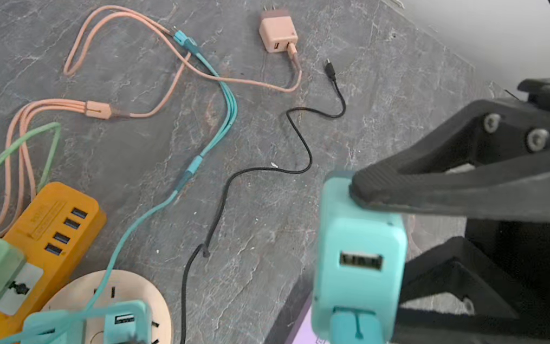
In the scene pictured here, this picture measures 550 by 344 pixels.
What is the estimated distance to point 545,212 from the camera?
9.7cm

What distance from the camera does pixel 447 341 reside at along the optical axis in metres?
0.120

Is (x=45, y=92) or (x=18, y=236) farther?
(x=45, y=92)

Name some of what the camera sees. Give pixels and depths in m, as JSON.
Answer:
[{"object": "teal plug", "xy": [356, 264], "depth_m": 0.107}, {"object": "orange power strip", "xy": [61, 225], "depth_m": 0.319}]

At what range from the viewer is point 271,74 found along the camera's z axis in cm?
45.8

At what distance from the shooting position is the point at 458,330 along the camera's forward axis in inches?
4.70

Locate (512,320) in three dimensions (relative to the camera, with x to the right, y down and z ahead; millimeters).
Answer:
(83, 48, 122)

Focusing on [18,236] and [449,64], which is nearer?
[18,236]

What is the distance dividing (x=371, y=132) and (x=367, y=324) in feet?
1.216

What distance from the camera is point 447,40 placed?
23.53 inches

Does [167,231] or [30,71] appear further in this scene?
[30,71]

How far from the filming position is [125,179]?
1.229 ft

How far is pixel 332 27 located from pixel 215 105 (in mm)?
213

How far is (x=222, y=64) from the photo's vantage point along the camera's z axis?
44.9 cm

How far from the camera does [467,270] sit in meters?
0.151

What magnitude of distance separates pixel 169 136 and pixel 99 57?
119 millimetres

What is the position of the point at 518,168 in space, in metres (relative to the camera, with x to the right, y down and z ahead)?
(0.071, -0.001, 0.099)

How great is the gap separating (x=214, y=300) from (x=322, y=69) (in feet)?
0.972
